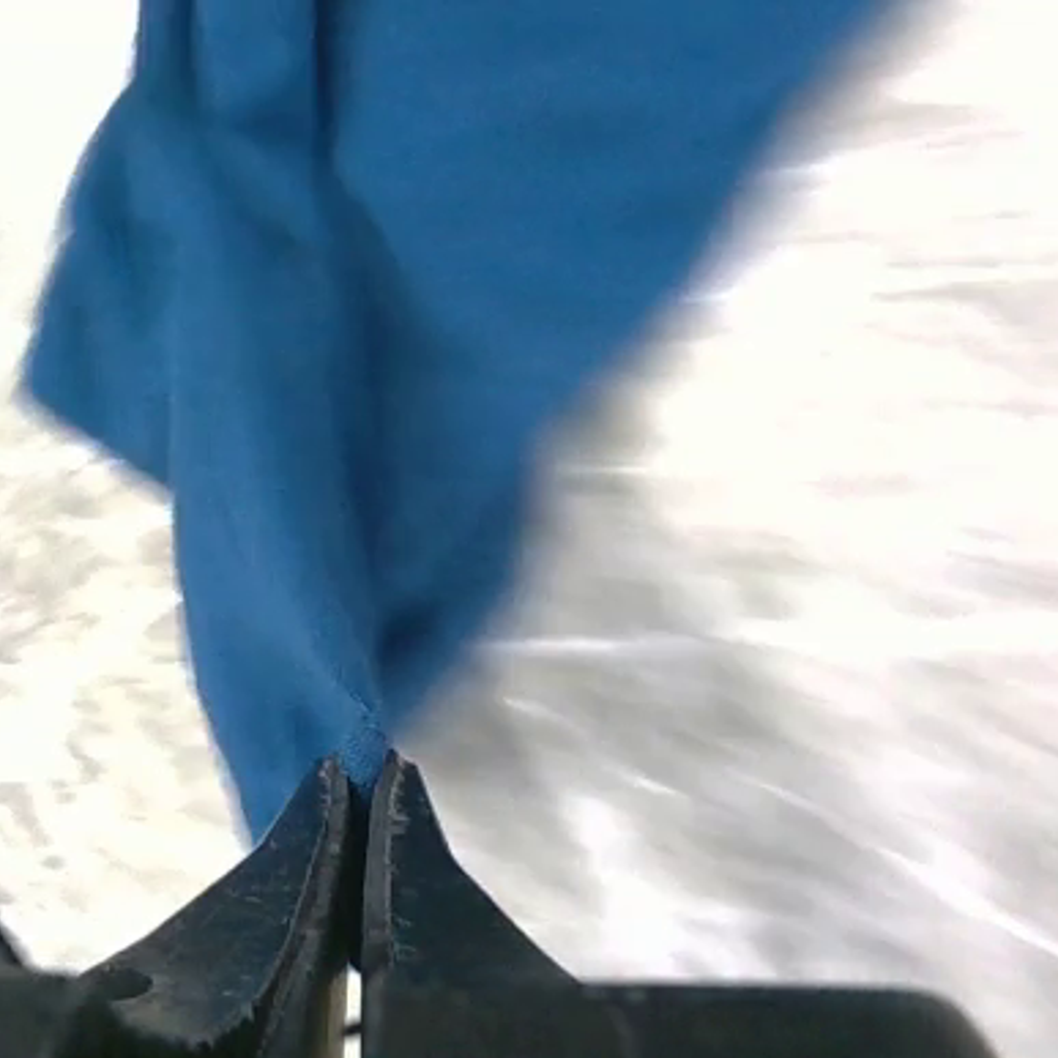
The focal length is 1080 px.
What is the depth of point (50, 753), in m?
0.29
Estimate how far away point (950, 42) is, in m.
0.20
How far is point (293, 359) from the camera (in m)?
0.24
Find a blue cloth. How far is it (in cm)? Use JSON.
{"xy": [373, 225], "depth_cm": 23.0}
